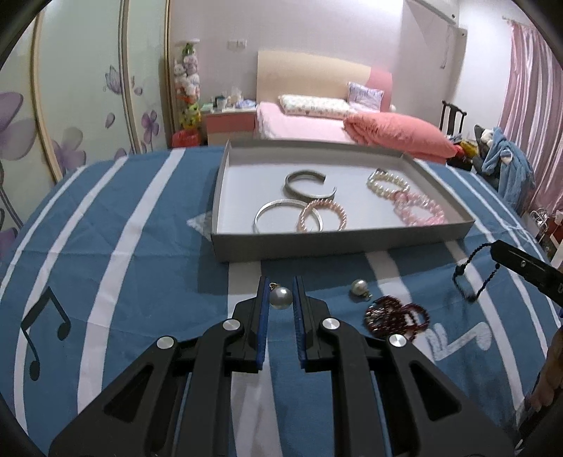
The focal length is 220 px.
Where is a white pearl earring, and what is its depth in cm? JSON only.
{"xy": [280, 298], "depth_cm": 11.5}
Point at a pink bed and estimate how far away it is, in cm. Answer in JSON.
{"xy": [299, 123], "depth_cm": 144.9}
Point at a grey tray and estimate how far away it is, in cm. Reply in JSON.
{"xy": [337, 242], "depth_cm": 17.9}
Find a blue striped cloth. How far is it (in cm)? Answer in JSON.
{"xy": [140, 246], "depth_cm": 18.3}
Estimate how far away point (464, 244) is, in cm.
21.8
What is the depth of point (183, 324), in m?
0.14
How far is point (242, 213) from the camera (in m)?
0.23
